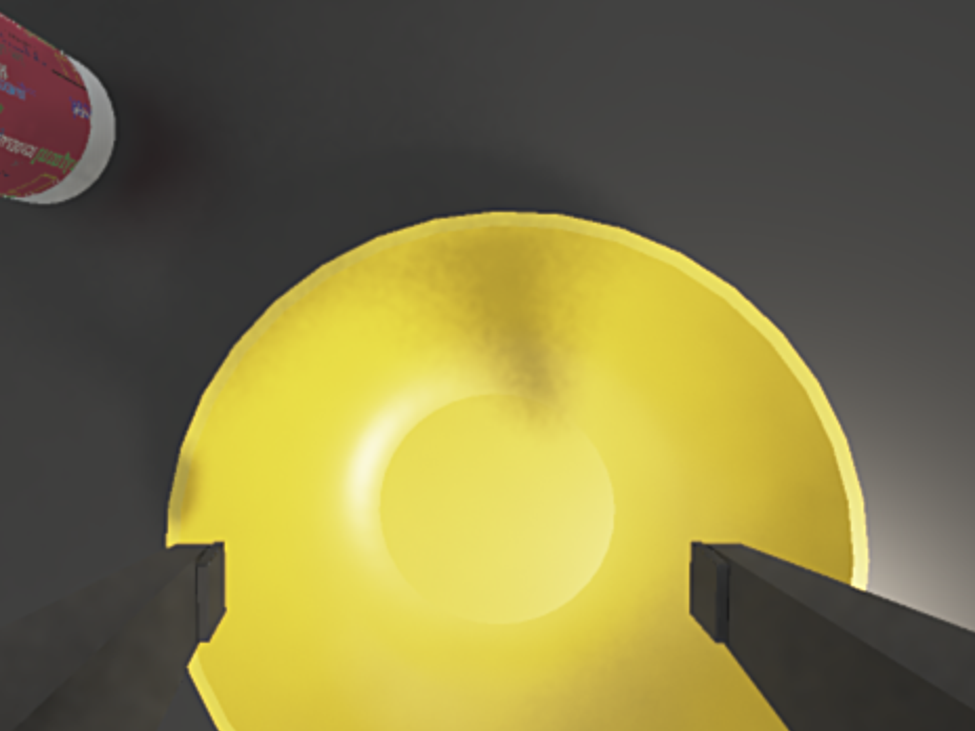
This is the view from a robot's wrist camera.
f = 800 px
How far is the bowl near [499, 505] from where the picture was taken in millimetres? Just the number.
225
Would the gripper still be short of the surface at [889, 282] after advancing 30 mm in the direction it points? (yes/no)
Yes
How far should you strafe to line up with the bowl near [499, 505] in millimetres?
16 to the right
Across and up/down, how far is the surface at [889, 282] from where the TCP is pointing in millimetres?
122 to the right / 61 up
